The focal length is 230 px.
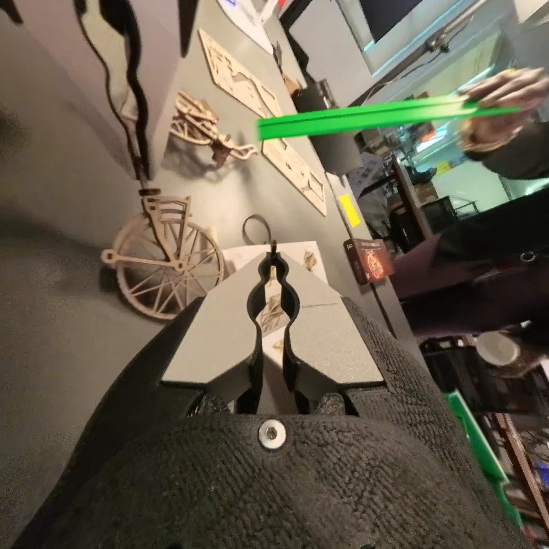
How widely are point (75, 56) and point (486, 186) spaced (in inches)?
271.18

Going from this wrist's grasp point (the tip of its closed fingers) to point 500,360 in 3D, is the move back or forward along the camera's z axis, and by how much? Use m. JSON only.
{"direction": "forward", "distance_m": 0.409}

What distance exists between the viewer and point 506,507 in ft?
1.00

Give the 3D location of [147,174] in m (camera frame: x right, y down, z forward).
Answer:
(-0.076, -0.060, 0.137)

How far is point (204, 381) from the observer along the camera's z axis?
65 mm

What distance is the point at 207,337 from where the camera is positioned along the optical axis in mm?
78

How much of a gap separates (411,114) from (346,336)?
0.35 m

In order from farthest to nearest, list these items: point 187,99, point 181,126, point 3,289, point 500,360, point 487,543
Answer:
point 500,360, point 187,99, point 181,126, point 3,289, point 487,543

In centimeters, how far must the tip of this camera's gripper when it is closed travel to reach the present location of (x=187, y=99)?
18.9

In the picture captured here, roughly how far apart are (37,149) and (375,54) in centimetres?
535.5

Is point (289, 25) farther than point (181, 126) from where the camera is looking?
Yes

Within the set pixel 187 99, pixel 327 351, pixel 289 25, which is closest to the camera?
pixel 327 351

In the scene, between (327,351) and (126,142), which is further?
(126,142)

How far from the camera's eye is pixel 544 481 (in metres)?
2.16

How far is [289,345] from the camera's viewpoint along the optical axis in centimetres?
7.5

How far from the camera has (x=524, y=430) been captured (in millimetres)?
2253

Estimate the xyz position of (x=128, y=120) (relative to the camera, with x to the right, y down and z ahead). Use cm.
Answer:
(-11.0, -11.6, 17.4)

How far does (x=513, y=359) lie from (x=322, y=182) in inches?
24.55

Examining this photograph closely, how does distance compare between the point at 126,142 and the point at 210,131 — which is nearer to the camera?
the point at 126,142

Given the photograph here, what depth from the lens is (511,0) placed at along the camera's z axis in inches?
125.71

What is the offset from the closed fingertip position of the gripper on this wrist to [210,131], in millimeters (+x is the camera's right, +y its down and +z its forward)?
(-60, -121, 63)

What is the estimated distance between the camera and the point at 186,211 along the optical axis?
15.2 cm

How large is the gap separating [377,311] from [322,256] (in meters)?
0.20

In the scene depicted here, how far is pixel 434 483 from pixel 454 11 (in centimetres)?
592.3

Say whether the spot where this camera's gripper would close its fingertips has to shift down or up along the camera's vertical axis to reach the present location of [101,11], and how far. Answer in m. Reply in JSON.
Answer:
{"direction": "up", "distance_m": 0.117}

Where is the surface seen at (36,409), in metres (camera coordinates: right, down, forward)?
(-0.104, 0.059, 0.101)

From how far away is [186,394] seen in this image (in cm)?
6.2
